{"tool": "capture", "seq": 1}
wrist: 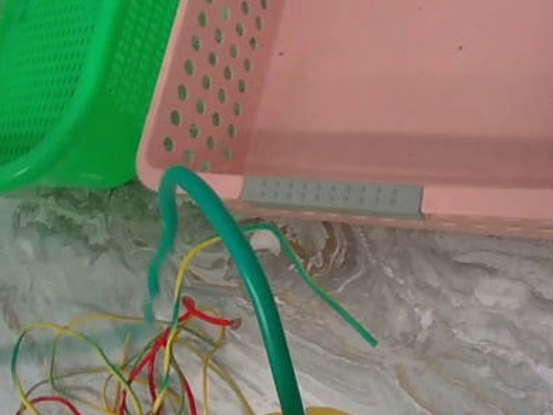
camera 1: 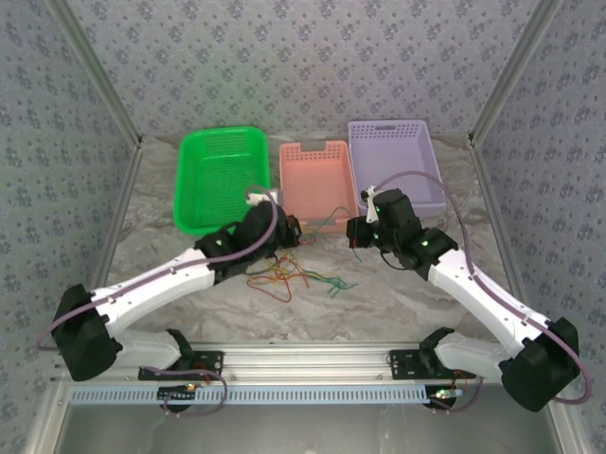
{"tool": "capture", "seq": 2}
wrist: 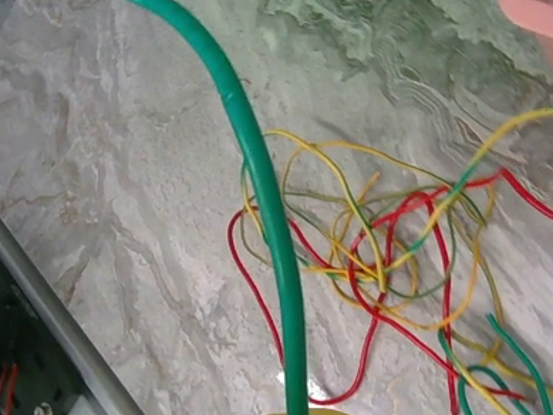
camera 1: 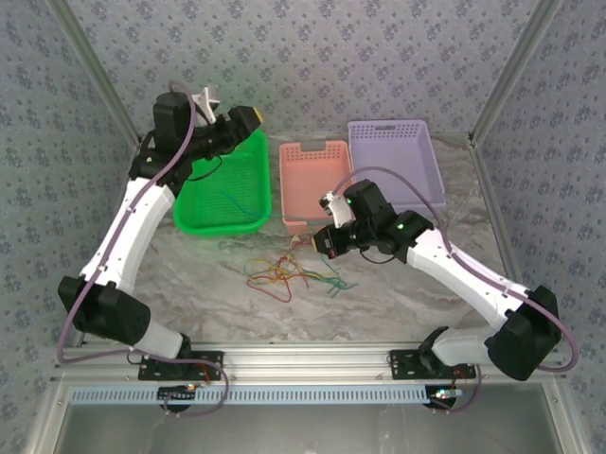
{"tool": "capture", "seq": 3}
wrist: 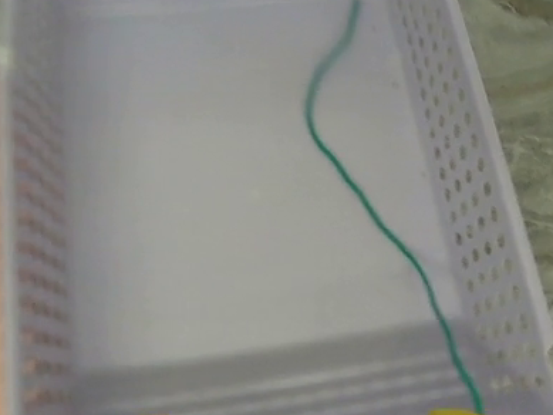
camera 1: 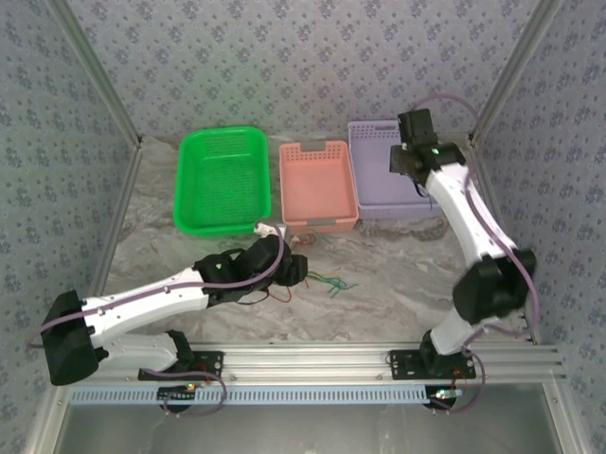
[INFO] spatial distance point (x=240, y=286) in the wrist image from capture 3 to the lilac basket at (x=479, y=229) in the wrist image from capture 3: 14.5 cm
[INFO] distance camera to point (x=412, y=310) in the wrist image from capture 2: 28.3 cm
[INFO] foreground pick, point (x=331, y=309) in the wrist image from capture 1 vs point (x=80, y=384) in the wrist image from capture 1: Point (x=331, y=309) in the wrist image from capture 1
